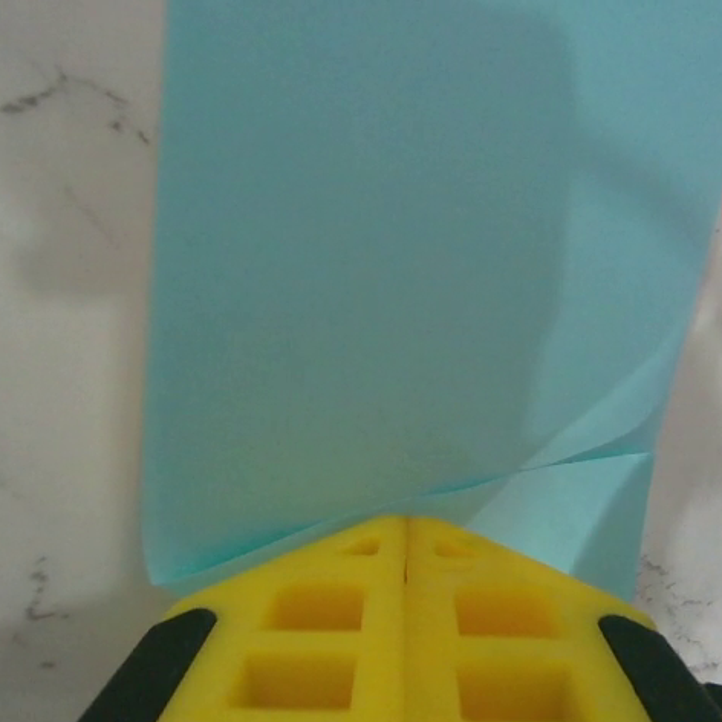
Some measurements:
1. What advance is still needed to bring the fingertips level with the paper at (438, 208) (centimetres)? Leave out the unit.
1.2
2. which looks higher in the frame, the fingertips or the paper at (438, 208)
the paper at (438, 208)
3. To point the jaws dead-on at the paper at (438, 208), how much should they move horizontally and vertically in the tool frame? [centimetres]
0.4 right and 5.1 up
